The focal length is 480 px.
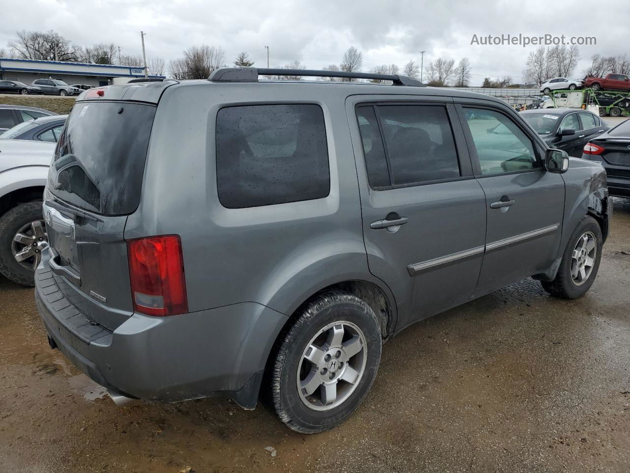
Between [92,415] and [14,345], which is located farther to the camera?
[14,345]

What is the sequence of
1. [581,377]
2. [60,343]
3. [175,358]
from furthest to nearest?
1. [581,377]
2. [60,343]
3. [175,358]

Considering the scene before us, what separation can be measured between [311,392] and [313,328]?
1.23 ft

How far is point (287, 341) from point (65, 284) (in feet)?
4.02

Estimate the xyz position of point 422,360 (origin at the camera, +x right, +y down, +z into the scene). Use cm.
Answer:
(77, 89, 342)

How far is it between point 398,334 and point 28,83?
7553 centimetres

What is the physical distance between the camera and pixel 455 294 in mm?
3254

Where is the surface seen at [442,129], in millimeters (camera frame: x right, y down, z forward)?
(816, -686, 3066)

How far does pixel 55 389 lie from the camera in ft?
9.91

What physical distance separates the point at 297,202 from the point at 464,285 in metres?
1.55

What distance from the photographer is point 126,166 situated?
2.05 metres

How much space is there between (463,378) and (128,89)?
2654mm

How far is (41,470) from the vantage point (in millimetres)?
2352

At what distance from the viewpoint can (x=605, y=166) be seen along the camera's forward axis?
7.43 metres

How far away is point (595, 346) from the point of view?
3613 millimetres

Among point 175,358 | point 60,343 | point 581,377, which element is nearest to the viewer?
point 175,358

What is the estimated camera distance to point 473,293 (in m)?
3.41

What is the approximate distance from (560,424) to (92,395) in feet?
9.14

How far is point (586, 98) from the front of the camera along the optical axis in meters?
32.1

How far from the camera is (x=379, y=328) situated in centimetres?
274

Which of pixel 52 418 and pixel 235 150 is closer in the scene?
pixel 235 150

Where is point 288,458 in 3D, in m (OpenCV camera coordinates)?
(-0.14, 1.14, 2.46)
